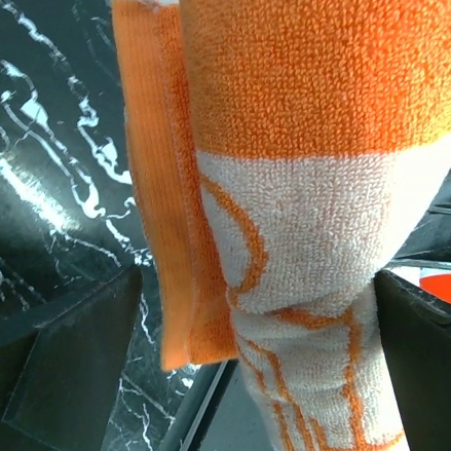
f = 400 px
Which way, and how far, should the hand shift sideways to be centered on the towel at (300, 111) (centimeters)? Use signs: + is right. 1.1
